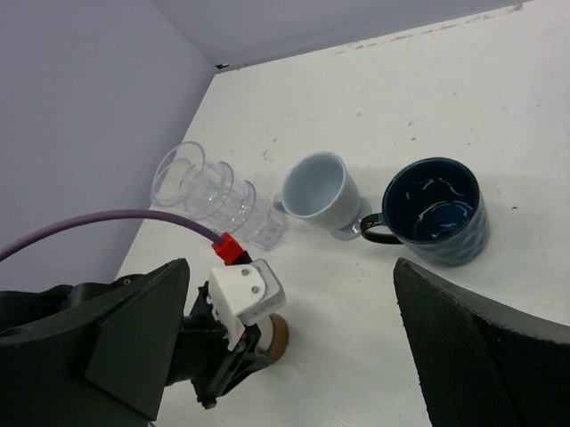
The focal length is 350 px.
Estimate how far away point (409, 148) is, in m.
0.458
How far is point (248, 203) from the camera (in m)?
0.446
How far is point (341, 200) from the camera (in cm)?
37.9
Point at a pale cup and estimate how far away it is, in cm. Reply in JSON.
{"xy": [321, 190], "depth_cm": 45.1}
